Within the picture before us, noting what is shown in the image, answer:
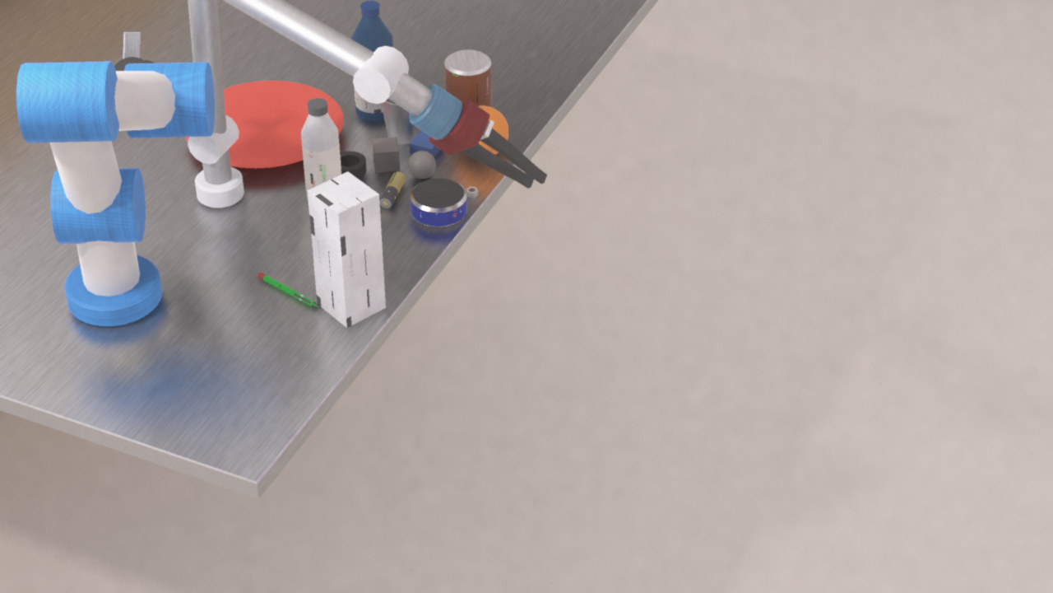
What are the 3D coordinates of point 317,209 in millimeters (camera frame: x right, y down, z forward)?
(-281, -117, 2478)

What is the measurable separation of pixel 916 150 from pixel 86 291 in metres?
2.333

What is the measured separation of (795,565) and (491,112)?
3.353ft

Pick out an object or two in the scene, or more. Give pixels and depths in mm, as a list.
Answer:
- cube [386, 155]: 2833 mm
- ball [421, 165]: 2810 mm

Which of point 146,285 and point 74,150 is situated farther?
point 146,285

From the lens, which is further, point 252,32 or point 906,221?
point 906,221

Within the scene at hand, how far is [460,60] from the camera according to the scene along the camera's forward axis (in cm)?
290.1

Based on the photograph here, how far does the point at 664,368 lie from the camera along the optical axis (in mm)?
3694

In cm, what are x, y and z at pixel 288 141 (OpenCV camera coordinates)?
(-37.6, -24.5, 291.3)

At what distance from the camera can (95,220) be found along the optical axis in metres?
2.464

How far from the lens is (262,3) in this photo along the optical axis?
2.489 meters

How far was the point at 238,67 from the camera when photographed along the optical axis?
121.79 inches

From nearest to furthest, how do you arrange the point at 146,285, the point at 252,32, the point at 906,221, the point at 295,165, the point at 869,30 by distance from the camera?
the point at 146,285 → the point at 295,165 → the point at 252,32 → the point at 906,221 → the point at 869,30

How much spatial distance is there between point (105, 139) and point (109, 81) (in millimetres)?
74

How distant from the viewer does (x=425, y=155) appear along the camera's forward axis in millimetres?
2816

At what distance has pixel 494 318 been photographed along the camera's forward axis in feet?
12.523

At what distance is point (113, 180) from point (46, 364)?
0.272 meters

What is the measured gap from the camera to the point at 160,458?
7.793ft
